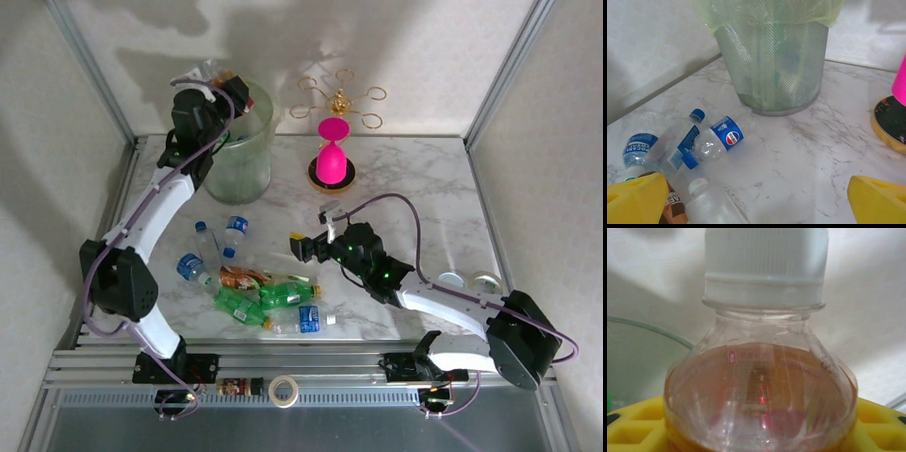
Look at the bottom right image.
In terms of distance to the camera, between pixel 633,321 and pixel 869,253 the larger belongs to pixel 869,253.
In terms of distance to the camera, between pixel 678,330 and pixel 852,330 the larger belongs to pixel 852,330.
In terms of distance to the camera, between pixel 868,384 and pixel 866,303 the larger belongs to pixel 868,384.
